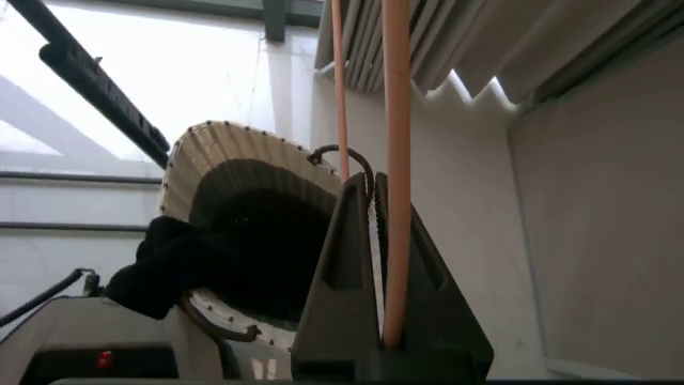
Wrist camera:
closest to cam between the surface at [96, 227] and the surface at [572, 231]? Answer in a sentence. The surface at [96, 227] is closer to the camera.
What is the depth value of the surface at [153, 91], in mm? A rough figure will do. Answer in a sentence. Its depth is about 1039 millimetres.
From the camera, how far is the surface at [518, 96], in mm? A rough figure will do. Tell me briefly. About 1284 millimetres from the camera.
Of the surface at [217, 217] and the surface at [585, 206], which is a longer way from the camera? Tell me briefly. Farther: the surface at [585, 206]
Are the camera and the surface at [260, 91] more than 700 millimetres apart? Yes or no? Yes
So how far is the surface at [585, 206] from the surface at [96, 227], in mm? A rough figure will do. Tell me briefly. Around 1466 millimetres.
